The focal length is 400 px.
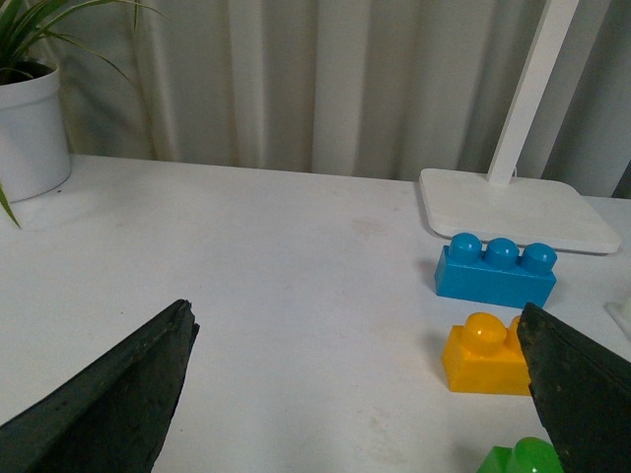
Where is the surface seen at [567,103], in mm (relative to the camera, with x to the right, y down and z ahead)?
(351, -192, 542)

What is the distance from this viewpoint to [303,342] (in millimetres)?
315

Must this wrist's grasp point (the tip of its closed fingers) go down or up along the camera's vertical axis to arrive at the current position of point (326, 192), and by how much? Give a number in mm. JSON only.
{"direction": "up", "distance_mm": 86}

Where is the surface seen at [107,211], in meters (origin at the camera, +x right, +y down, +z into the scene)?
(-0.247, -0.037, 0.467)

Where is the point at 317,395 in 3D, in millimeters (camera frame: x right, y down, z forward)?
(2, 108, 275)

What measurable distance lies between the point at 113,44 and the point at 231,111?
18.7 centimetres

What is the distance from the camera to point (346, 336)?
32.3 cm

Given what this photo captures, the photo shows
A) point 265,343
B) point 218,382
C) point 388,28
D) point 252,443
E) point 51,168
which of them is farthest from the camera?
point 388,28

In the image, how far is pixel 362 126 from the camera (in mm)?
601

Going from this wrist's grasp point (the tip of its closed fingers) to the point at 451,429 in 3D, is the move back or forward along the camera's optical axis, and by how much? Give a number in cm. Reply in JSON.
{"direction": "forward", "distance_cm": 15.6}

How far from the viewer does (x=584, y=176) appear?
60.7 cm

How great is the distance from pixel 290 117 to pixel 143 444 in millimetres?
588

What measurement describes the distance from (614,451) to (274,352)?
25.5 centimetres

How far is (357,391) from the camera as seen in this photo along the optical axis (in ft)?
0.92

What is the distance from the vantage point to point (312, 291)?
368 millimetres

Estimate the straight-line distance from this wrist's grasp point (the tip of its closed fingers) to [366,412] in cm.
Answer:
19.2

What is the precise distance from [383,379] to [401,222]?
238mm

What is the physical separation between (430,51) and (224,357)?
480 mm

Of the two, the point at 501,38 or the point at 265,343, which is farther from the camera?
the point at 501,38

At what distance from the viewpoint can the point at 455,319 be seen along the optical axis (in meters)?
0.34

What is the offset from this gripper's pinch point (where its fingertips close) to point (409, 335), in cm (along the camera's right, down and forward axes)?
(6.8, 5.9, 22.4)

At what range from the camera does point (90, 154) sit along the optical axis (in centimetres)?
66.0

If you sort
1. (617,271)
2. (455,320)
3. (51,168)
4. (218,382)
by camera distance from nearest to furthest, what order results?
(218,382) → (455,320) → (617,271) → (51,168)

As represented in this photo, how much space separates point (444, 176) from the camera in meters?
0.56

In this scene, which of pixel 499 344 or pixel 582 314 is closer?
pixel 499 344

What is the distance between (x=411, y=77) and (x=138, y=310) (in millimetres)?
478

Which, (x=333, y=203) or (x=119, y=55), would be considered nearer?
(x=333, y=203)
